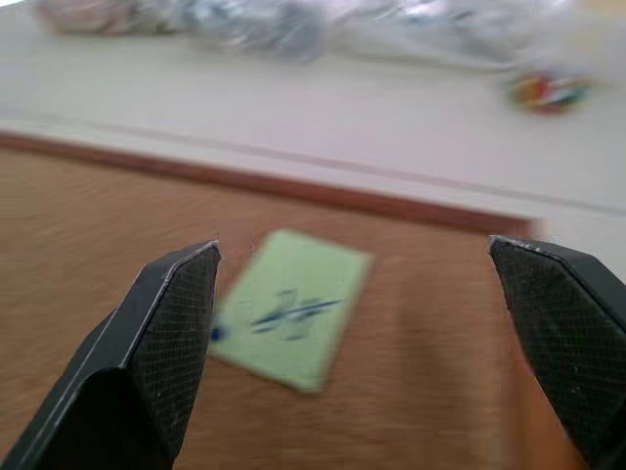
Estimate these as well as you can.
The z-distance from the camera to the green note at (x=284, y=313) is 160 millimeters.
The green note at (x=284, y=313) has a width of 52 millimeters.
